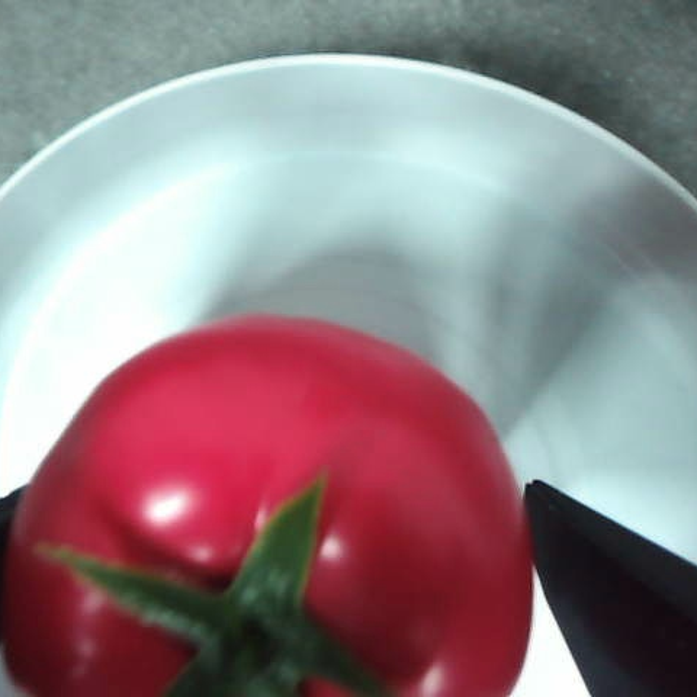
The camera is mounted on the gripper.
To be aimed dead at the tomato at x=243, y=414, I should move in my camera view up.
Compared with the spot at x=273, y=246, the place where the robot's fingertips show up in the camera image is lower.
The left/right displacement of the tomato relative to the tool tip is 0.006 m to the left.
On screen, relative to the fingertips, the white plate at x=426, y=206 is higher.
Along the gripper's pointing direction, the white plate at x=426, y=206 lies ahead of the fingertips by 0.026 m.
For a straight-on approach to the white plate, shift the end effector 0.027 m to the right and 0.051 m up.
